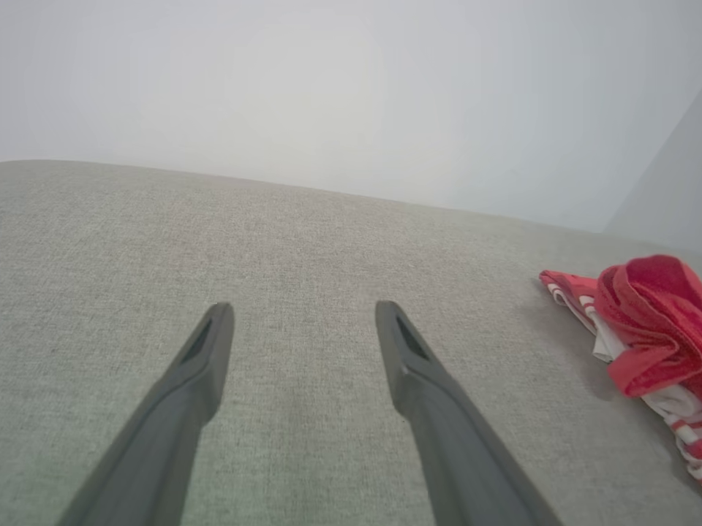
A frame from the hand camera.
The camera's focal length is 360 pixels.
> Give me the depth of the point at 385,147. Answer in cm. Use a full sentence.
As far as I can tell, the point at 385,147 is 58.1 centimeters from the camera.
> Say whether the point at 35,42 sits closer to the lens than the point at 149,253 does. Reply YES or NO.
NO
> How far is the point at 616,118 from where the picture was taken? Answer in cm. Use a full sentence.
In camera coordinates, the point at 616,118 has a depth of 61.6 centimeters.
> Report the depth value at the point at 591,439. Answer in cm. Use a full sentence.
Relative to the camera, the point at 591,439 sits at a depth of 20.9 centimeters.
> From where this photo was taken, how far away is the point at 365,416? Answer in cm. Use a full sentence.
The point at 365,416 appears at a camera distance of 18.5 centimeters.
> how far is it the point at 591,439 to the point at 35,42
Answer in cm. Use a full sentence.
The 3D distance between the point at 591,439 and the point at 35,42 comes to 69.8 centimeters.
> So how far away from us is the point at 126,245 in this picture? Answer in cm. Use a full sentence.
As far as I can tell, the point at 126,245 is 25.0 centimeters from the camera.
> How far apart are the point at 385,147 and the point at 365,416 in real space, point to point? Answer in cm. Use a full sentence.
The point at 385,147 and the point at 365,416 are 48.0 centimeters apart.
